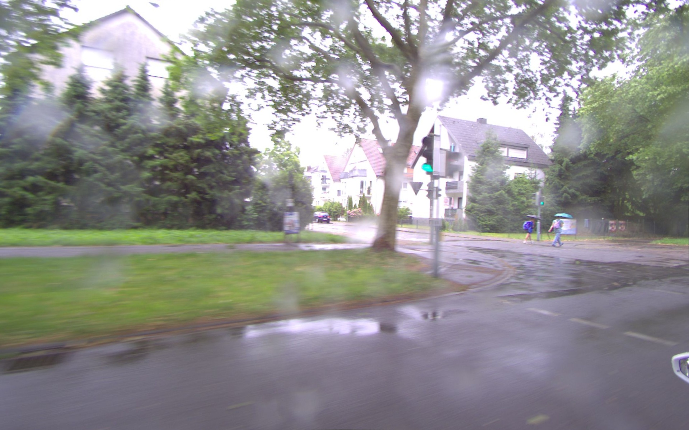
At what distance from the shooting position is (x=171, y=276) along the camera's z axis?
21.1 feet

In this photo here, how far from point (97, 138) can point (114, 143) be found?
1030 millimetres

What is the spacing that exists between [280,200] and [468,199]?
21.8 meters

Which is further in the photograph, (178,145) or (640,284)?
(178,145)

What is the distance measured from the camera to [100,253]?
8.54 m

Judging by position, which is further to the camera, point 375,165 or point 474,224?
point 375,165

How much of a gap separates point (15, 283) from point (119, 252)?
3.13 m

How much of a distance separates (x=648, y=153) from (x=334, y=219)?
32.3 metres

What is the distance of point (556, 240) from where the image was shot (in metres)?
20.0

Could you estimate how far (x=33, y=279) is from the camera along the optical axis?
5795mm

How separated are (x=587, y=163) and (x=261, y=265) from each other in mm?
40577

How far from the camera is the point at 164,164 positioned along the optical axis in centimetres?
2174

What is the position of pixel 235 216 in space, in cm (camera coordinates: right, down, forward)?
(-733, -7, 2311)

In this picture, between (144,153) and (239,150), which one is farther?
(239,150)

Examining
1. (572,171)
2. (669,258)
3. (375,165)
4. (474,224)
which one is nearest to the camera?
(669,258)

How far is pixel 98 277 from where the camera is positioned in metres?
6.16

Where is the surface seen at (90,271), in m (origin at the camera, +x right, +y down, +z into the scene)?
(-4.67, 0.94, 6.41)

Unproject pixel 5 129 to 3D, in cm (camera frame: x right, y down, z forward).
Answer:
(-1801, -445, 1863)

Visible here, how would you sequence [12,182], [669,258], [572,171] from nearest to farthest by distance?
1. [669,258]
2. [12,182]
3. [572,171]

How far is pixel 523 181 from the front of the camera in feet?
112

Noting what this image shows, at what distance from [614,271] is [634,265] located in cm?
184

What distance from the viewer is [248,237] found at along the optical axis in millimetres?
13658

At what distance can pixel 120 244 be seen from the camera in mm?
11009
